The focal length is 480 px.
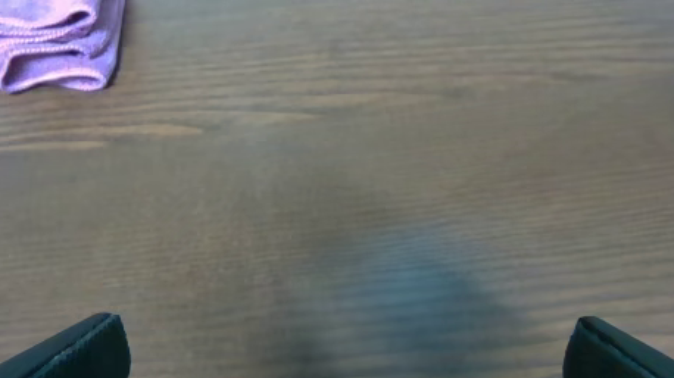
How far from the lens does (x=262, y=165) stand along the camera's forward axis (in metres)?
0.29

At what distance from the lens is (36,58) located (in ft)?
1.08

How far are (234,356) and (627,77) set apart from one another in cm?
31.3

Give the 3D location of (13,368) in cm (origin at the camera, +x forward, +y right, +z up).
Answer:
(7.1, -4.7, -2.6)

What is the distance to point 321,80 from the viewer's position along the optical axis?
1.110 ft

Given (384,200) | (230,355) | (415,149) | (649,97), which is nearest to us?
(230,355)

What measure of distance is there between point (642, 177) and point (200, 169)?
10.25 inches

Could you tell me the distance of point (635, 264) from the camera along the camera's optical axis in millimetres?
240

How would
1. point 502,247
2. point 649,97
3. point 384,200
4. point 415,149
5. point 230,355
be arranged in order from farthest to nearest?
point 649,97
point 415,149
point 384,200
point 502,247
point 230,355

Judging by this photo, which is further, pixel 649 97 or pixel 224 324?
pixel 649 97

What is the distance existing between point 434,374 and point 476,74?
0.699 ft

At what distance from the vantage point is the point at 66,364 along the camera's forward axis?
7.8cm

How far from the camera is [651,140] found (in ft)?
0.95

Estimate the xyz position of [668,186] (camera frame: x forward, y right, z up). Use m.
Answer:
(0.269, 0.190, 0.002)

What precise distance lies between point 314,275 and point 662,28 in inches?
13.23

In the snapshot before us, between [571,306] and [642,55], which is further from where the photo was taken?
[642,55]

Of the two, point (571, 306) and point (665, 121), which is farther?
point (665, 121)

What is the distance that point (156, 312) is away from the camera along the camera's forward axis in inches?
9.24

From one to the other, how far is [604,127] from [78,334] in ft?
1.02

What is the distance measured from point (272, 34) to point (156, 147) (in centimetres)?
13.6

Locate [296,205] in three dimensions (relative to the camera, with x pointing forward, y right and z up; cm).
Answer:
(27.2, -2.3, -0.9)

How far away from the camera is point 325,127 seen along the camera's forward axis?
0.31 meters

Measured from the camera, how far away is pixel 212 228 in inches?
10.39
